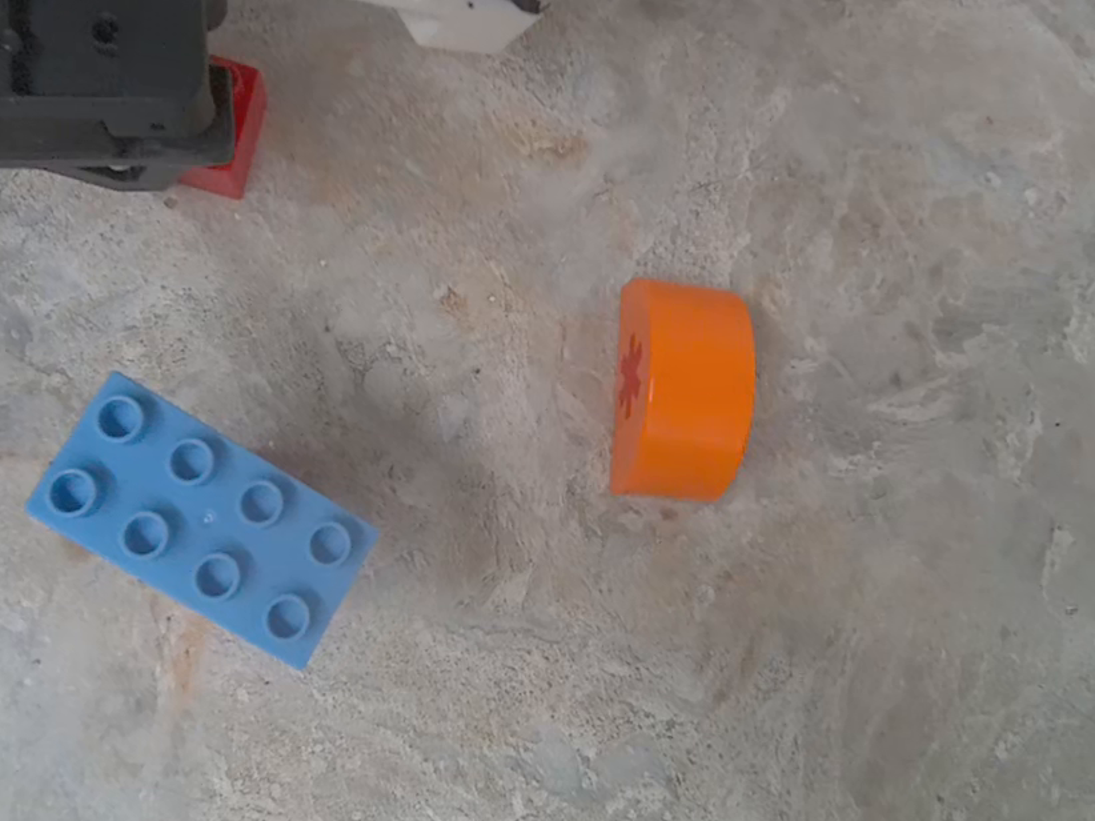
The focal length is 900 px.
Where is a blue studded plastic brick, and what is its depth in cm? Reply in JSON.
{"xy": [149, 488], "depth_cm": 18.7}
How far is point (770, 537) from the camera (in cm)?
29.5
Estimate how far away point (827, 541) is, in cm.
29.9
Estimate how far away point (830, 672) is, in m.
0.29
